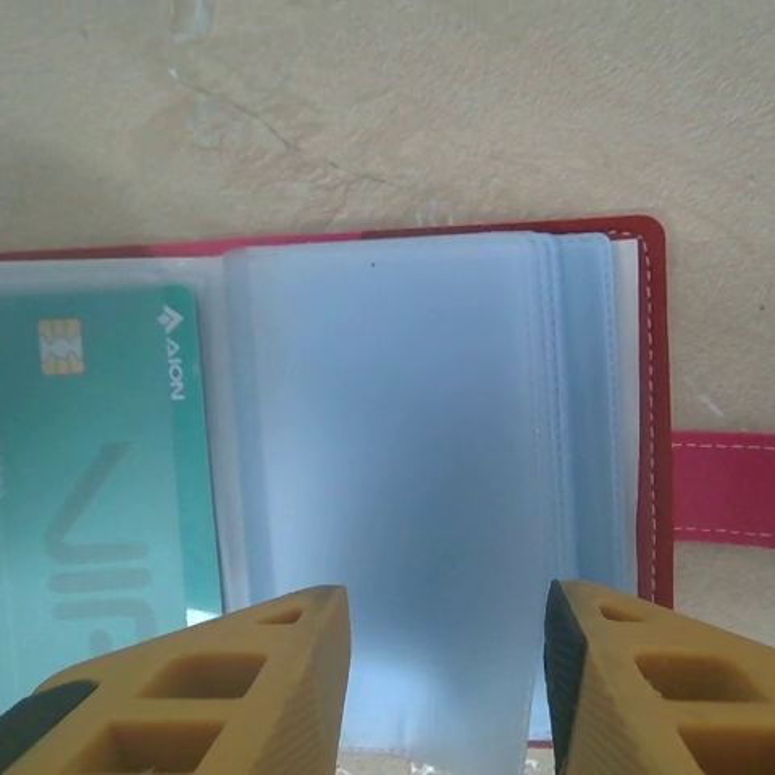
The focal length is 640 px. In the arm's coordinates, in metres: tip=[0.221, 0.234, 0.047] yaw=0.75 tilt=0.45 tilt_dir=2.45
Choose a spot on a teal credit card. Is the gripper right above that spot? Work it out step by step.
Teal credit card: at (76, 517)
Going straight down, the gripper lands at: (462, 562)
Offset right in the picture ≈ -0.078 m
Offset up in the picture ≈ 0.006 m
Picture right, in the arm's axes = (cos(yaw), sin(yaw)) = (cos(0.75), sin(0.75)) = (0.732, 0.682)
Picture up, in the arm's axes = (-sin(yaw), cos(yaw)) = (-0.682, 0.732)
Move = offset right · picture right + offset up · picture up = -0.078 · (0.732, 0.682) + 0.006 · (-0.682, 0.732) = (-0.061, -0.049) m
Goal = tip + move = (0.221, 0.234) + (-0.061, -0.049) = (0.160, 0.185) m
Distance to move = √((-0.061)² + (-0.049)²) = 0.078 m
Lined up (within 0.02 m)? 0.078 ≥ 0.02, so no
